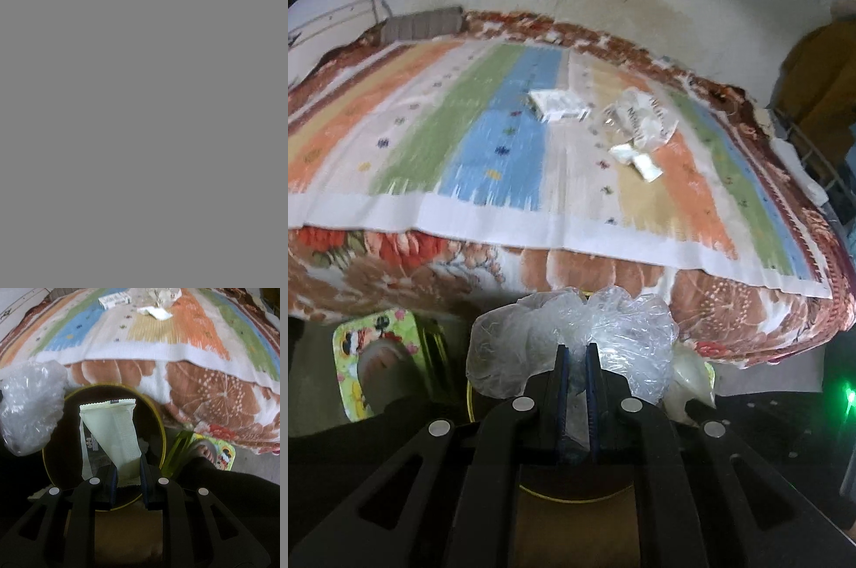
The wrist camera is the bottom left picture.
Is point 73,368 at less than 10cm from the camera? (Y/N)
N
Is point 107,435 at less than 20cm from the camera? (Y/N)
Y
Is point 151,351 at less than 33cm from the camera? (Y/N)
Y
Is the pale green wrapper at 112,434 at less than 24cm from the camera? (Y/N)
Y
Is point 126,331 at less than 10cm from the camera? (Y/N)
N
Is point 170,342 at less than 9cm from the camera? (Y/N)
N
